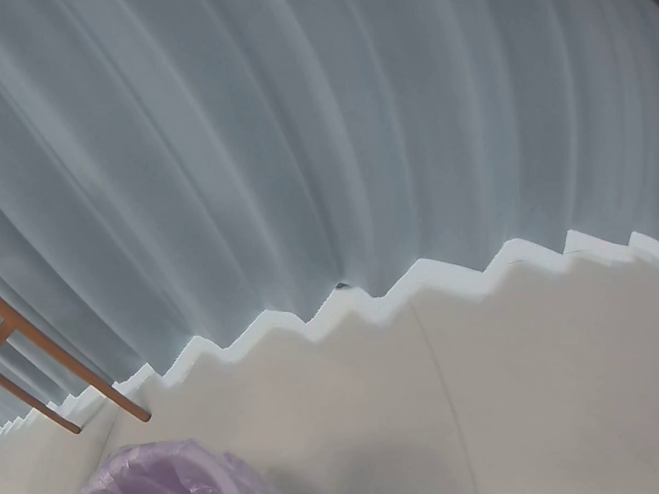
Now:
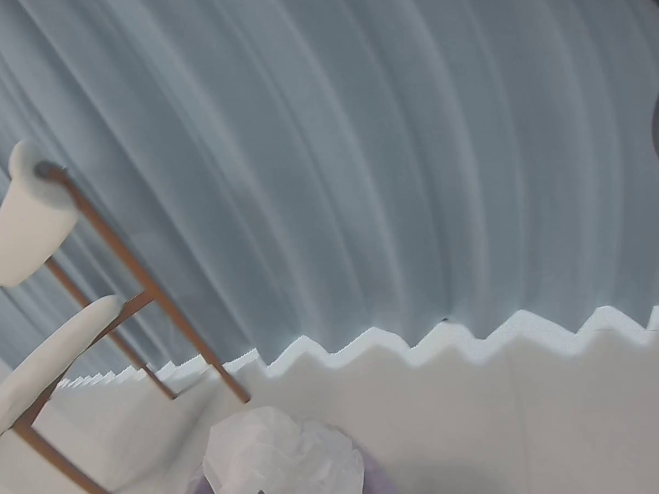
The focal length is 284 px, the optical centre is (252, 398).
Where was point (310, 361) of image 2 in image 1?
[208, 361]
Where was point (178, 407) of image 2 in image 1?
[85, 438]
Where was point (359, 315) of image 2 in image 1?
[248, 300]
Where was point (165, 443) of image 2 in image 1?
[77, 484]
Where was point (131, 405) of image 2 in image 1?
[41, 449]
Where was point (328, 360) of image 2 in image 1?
[225, 355]
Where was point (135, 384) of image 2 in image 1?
[42, 424]
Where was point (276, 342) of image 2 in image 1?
[167, 348]
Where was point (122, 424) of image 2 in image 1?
[35, 471]
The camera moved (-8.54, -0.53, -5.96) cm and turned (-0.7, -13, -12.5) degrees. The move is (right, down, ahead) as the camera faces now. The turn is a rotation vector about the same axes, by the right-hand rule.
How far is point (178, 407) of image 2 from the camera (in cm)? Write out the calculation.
Match in image 1: (85, 438)
Lens distortion: too large to triangulate
Depth by eye ~ 92.6 cm
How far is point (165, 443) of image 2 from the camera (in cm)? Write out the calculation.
Match in image 1: (77, 484)
Lens distortion: too large to triangulate
Depth by eye ~ 83.1 cm
